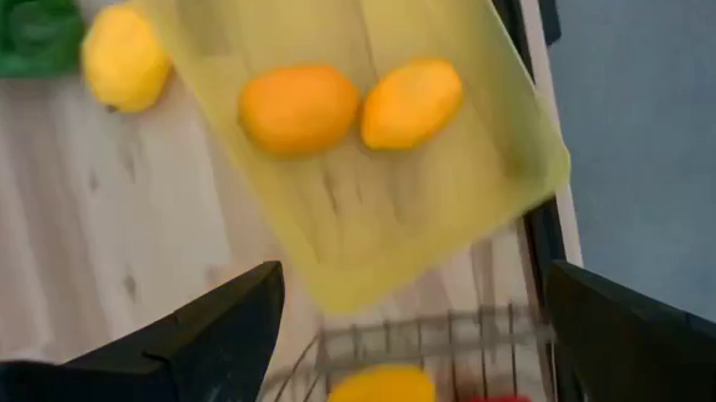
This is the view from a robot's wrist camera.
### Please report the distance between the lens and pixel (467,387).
31.6 cm

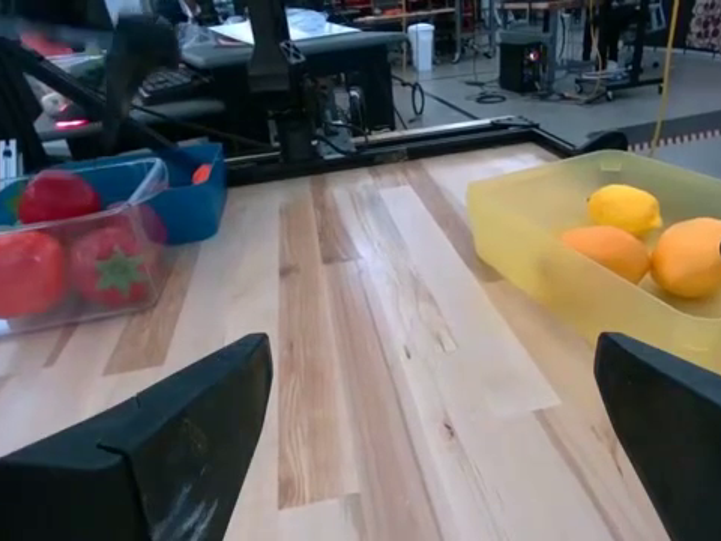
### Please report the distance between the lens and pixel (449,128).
81.9 cm

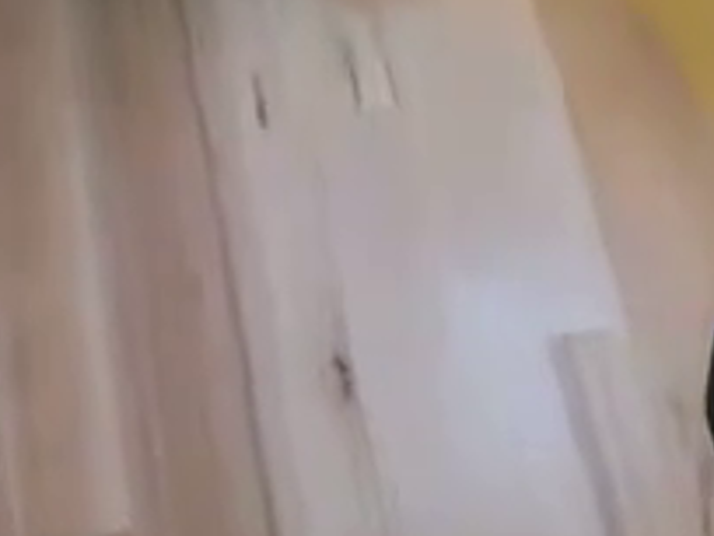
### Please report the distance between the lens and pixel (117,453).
28.5 cm

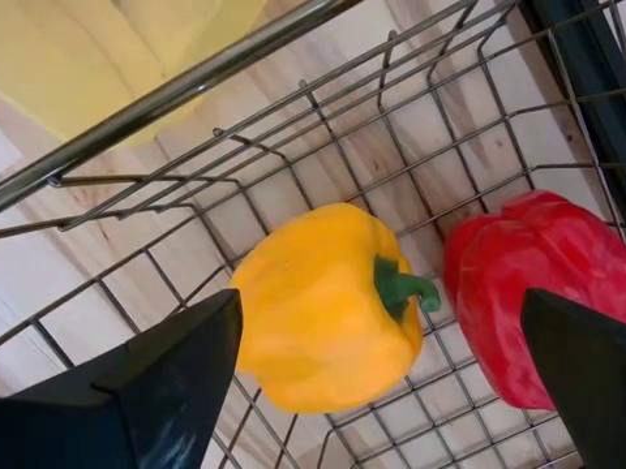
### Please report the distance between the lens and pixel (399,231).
21.1 cm

